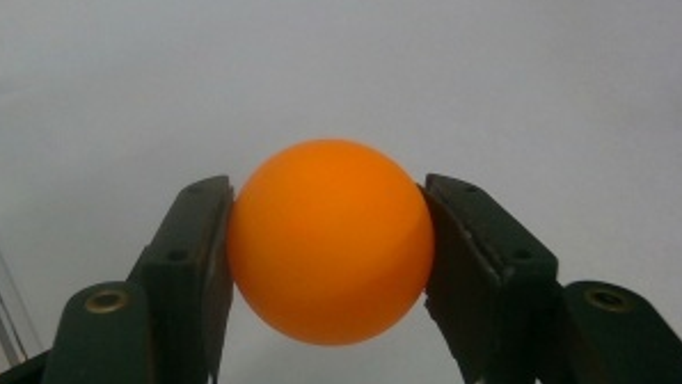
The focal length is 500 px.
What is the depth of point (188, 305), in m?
0.072
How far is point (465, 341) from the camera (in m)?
0.078
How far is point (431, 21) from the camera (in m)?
0.314
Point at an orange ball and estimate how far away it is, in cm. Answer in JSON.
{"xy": [330, 232], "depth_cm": 7.1}
